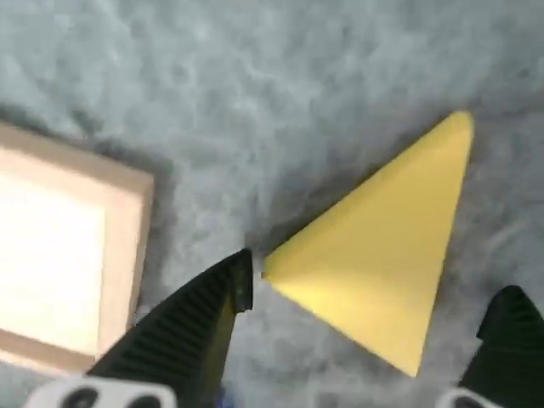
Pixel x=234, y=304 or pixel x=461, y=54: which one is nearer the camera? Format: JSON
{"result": "pixel x=461, y=54"}
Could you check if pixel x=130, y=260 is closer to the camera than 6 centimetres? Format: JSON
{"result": false}
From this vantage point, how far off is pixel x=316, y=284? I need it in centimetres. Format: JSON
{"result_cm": 10.5}
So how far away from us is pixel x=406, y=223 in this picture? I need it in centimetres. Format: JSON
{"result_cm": 9.1}
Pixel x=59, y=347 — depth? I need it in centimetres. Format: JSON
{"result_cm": 16.4}
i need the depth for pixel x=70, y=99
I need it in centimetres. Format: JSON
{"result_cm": 9.3}
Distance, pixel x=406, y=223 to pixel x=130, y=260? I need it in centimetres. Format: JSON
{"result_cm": 7.6}
